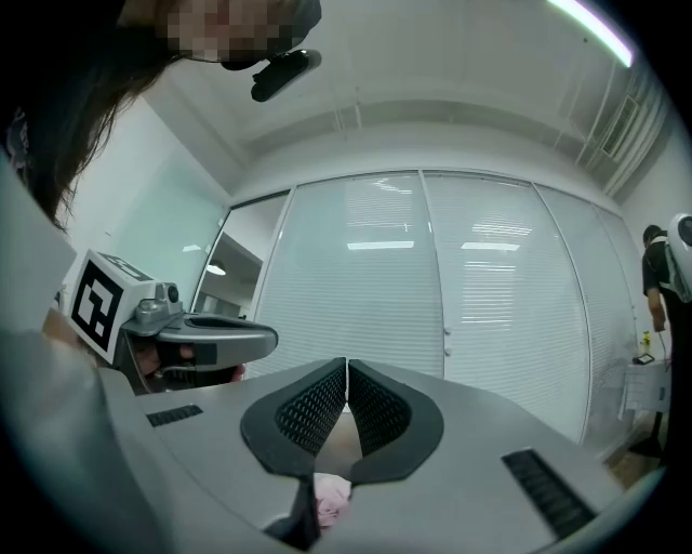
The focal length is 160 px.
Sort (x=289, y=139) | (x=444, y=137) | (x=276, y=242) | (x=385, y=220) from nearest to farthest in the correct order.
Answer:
(x=385, y=220) → (x=276, y=242) → (x=444, y=137) → (x=289, y=139)

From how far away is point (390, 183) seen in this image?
3.631 feet

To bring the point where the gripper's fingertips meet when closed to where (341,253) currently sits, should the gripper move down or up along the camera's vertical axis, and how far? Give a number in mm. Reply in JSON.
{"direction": "up", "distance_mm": 194}

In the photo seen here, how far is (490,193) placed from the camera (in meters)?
0.900

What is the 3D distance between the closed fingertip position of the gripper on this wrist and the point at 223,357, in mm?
98

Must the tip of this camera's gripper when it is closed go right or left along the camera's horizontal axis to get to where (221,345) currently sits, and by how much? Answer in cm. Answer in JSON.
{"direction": "left", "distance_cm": 9.7}

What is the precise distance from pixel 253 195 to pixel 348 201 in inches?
43.33

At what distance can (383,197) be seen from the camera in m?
1.065

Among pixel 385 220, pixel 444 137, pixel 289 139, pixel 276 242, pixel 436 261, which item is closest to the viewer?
pixel 436 261

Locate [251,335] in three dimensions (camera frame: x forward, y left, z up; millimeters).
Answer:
(133, 88, -54)

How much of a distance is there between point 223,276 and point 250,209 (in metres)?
1.900

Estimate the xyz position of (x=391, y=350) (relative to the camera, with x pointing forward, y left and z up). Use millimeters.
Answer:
(701, -207, -334)

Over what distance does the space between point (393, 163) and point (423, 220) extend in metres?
0.681

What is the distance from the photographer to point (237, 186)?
5.592 feet

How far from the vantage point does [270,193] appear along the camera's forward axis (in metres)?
1.394

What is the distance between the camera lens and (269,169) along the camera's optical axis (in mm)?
1650

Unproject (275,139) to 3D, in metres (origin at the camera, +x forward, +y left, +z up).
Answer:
(1.721, 0.974, 1.880)

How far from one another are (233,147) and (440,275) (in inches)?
105.79

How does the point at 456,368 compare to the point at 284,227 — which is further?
the point at 284,227

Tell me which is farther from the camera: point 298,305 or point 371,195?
point 371,195

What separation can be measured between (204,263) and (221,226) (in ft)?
1.426

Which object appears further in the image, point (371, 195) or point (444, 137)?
point (444, 137)

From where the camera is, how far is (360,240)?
96.6cm

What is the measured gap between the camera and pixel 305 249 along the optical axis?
3.415 ft

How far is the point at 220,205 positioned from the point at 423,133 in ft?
7.709

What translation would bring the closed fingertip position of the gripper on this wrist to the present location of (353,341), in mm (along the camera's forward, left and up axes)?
(651, -36, -256)

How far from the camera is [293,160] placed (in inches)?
62.53
